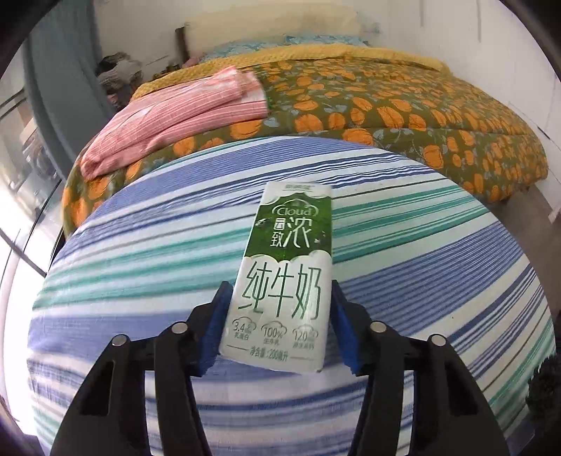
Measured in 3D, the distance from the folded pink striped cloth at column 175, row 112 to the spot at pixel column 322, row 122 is 222 mm.
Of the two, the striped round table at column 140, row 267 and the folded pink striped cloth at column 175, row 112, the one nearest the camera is the striped round table.
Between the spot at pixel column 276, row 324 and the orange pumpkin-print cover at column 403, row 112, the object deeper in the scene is the orange pumpkin-print cover at column 403, row 112.
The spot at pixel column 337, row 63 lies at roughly 591 mm from the camera.
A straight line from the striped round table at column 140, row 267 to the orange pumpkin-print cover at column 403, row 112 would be 449 mm long.
